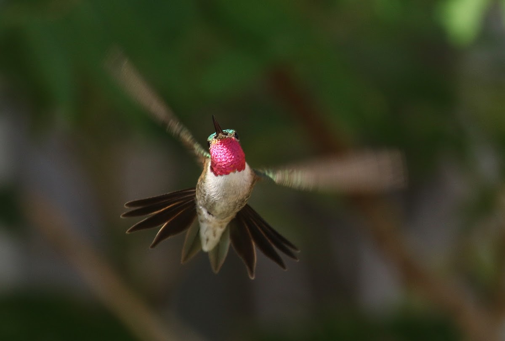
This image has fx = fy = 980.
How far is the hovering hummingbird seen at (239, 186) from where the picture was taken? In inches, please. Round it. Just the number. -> 12
